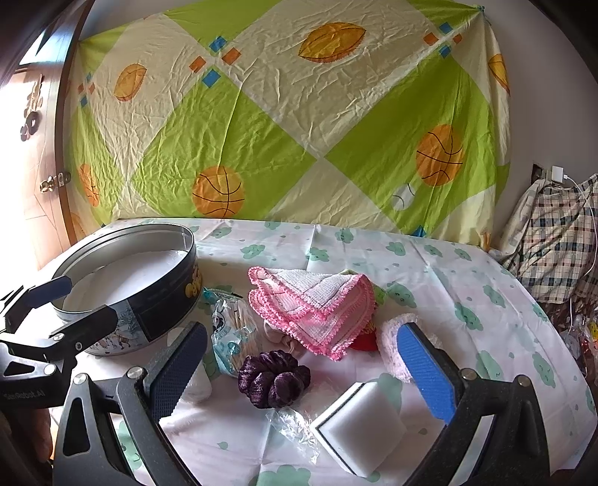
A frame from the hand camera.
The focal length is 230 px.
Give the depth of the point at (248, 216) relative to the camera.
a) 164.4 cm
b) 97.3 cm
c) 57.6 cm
c)
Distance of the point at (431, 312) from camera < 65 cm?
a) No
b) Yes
b)
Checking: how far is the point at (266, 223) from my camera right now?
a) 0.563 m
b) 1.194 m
a)
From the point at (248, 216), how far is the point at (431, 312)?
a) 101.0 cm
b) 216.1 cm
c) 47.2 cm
c)
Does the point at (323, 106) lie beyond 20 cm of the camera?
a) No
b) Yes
b)
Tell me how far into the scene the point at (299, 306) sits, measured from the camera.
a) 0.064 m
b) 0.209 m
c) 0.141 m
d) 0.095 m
b)
